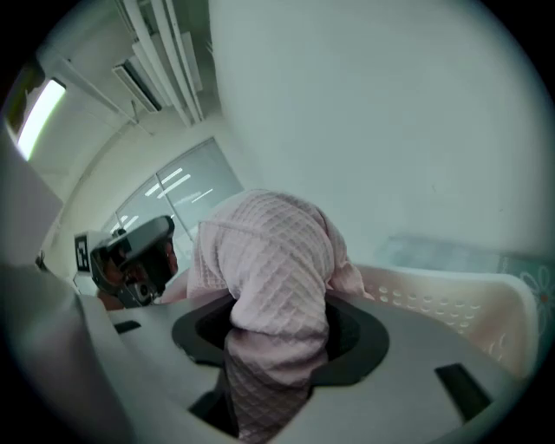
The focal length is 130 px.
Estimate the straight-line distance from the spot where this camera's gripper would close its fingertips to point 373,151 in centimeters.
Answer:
47.8

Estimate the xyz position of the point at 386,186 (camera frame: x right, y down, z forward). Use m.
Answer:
(0.362, -0.123, 0.364)

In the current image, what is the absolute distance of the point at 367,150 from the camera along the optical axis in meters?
0.356

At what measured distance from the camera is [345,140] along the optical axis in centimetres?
40.6

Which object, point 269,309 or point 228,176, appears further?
point 228,176

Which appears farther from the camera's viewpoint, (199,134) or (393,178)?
(199,134)

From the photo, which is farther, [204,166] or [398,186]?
[204,166]

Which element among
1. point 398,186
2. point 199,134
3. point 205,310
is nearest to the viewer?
point 205,310

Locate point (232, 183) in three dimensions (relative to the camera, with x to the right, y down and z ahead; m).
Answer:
(-0.716, -0.596, 1.900)

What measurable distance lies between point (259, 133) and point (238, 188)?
1065 mm

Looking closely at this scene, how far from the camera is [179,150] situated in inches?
64.04

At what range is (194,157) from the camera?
1.710 meters

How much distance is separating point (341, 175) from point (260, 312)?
2.001 ft

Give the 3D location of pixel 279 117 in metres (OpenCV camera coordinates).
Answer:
(0.001, -0.606, 0.638)

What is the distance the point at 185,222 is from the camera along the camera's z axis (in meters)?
1.759

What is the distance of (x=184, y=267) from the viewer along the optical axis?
1799mm

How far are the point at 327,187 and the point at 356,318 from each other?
2.272 feet

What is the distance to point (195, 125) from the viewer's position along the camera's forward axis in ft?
5.360

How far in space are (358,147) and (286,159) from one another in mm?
581

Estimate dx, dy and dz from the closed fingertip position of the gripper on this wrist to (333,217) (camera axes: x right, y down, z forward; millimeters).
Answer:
(347, -85, 684)

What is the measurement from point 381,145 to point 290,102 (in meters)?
0.467

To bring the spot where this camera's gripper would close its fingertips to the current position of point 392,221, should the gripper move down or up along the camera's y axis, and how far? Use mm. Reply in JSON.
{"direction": "up", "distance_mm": 56}

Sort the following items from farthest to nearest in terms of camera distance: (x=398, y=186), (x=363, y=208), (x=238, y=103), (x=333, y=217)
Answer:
1. (x=238, y=103)
2. (x=333, y=217)
3. (x=363, y=208)
4. (x=398, y=186)

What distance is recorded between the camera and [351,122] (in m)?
0.338

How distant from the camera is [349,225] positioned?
0.680m

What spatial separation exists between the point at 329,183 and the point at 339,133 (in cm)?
26.6

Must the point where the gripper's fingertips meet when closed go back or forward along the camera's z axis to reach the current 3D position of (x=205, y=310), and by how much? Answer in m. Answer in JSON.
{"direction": "back", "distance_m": 0.041}
